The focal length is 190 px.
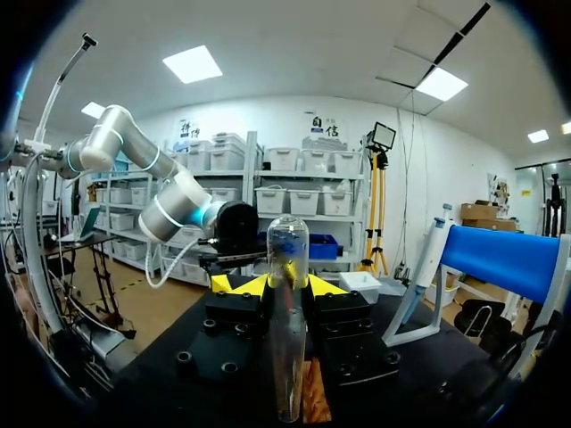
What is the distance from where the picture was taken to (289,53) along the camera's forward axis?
59.25 inches

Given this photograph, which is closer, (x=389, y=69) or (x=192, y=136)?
(x=389, y=69)

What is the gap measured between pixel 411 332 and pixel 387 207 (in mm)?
2248

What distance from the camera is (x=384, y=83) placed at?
1776mm

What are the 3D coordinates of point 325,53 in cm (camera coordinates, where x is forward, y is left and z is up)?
(144.8, -37.6, 162.6)

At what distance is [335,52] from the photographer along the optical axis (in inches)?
55.30

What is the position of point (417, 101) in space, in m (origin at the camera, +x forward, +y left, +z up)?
(1.940, -1.864, 1.562)

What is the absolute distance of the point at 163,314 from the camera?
1.237 meters

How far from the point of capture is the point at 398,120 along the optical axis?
225.9 cm

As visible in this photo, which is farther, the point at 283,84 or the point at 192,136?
the point at 192,136

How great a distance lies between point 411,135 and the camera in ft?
7.377

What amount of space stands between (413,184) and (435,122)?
1.323m

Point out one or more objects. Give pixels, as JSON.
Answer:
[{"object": "glass tube", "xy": [287, 338]}]

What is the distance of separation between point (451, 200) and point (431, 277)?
311.5cm

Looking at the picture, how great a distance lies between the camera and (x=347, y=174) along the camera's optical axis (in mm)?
1790

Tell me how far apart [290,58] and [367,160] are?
1412mm

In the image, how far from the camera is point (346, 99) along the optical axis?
230.7 centimetres

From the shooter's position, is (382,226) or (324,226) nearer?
(382,226)
